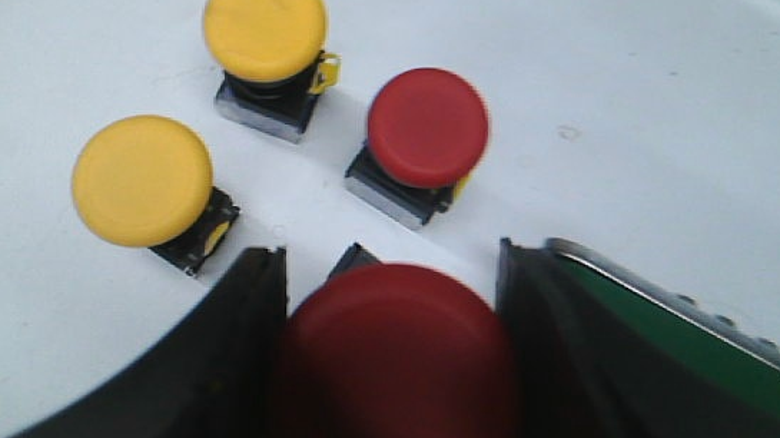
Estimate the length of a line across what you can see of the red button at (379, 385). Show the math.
Actual span ~ 3.6 cm
Opposite edges: (271, 385), (515, 385)
Span in pixels = 515 - 271 = 244 px
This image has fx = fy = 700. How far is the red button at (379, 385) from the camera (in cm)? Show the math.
Depth = focal length * actual span / span in pixels = 700 * 3.6 / 244 = 10.3 cm
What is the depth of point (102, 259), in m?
0.262
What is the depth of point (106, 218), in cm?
19.4
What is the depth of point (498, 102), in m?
0.298
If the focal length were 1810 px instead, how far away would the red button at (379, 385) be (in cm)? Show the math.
Depth = focal length * actual span / span in pixels = 1810 * 3.6 / 244 = 26.7 cm
